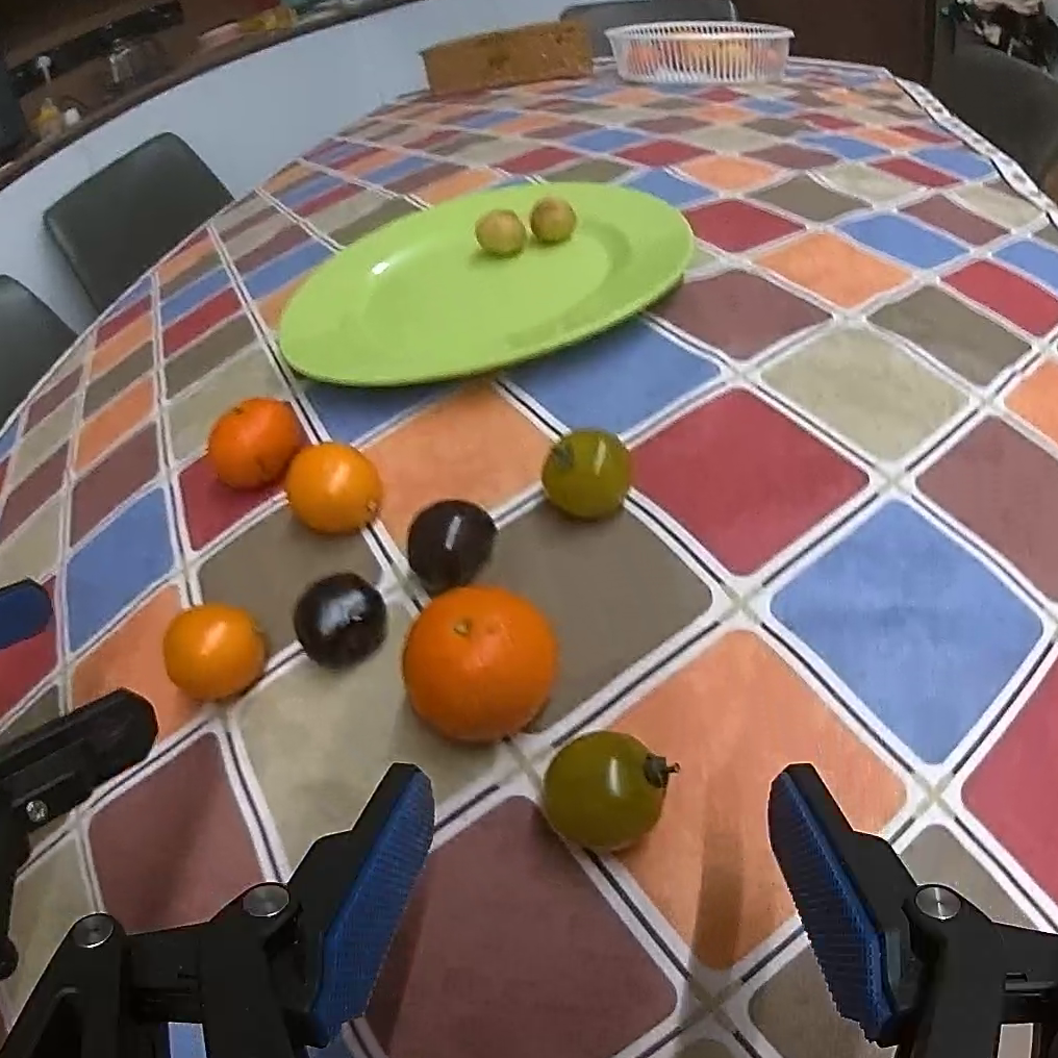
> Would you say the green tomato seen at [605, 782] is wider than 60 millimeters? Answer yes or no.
No
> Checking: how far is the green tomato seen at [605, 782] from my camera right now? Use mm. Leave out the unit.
134
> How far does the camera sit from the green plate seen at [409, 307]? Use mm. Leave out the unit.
301
